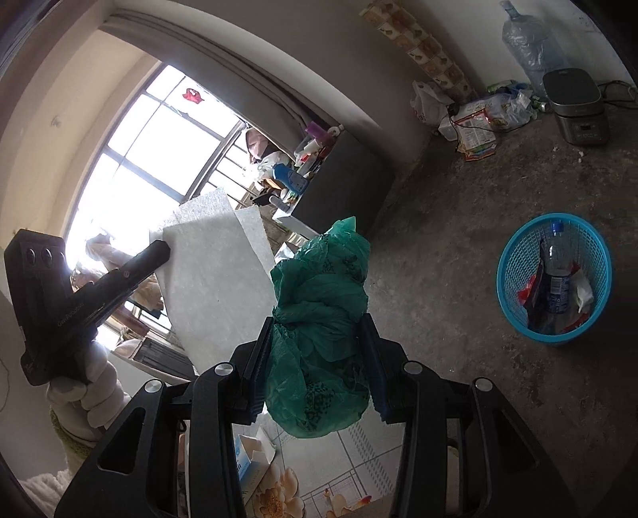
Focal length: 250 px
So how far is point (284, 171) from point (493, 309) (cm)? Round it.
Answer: 99 cm
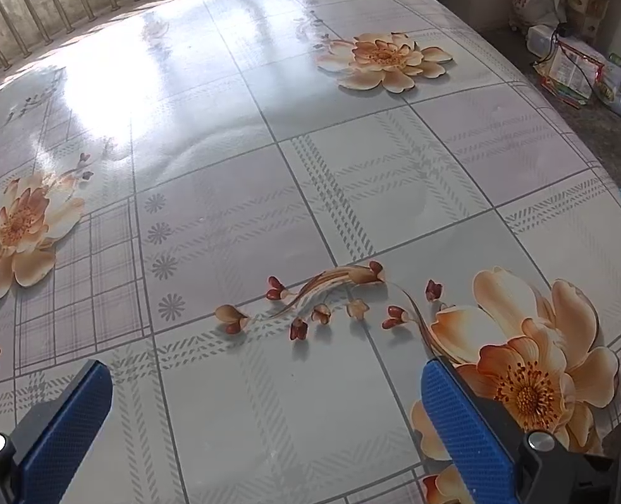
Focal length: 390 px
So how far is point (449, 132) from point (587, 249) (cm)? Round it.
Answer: 12 cm
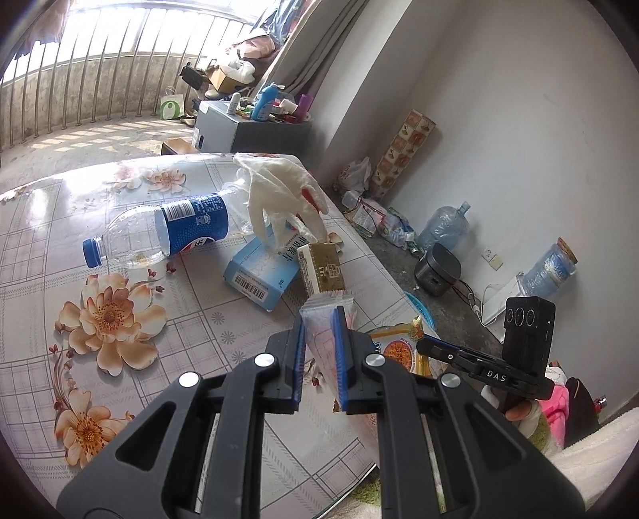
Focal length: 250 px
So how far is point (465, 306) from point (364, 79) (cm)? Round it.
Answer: 155 cm
